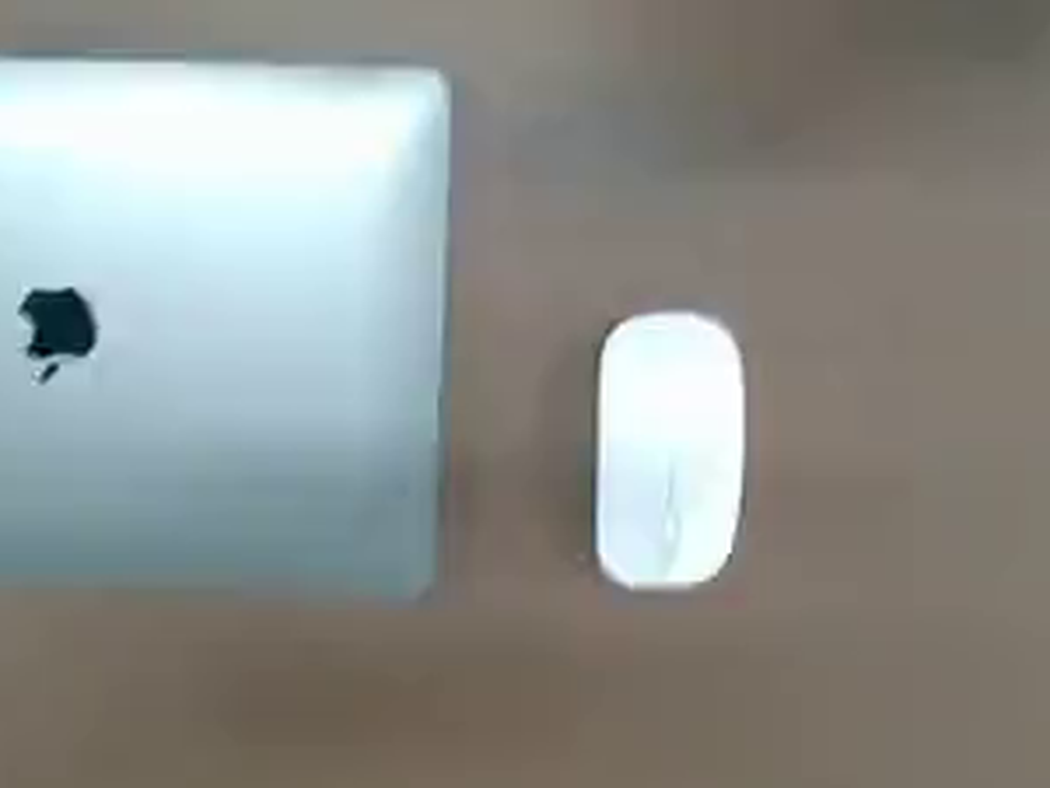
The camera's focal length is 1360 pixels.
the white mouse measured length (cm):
11.4
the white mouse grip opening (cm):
6.2
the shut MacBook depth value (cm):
54.0
